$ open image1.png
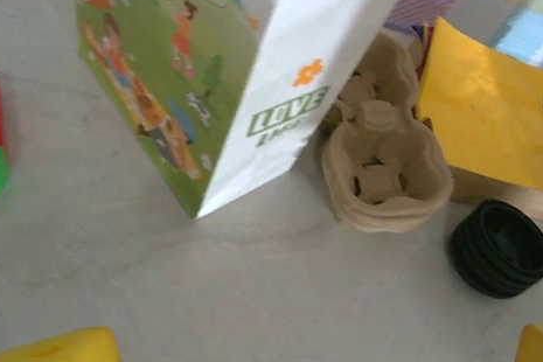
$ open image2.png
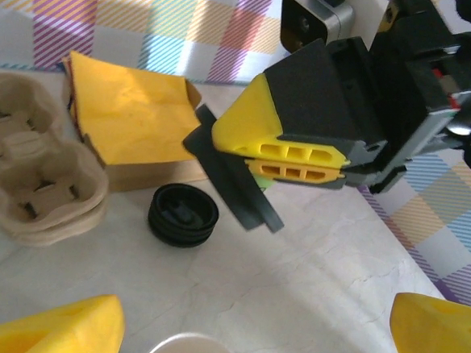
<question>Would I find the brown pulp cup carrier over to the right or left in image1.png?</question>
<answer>Right</answer>
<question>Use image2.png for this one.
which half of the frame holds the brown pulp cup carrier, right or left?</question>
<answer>Left</answer>
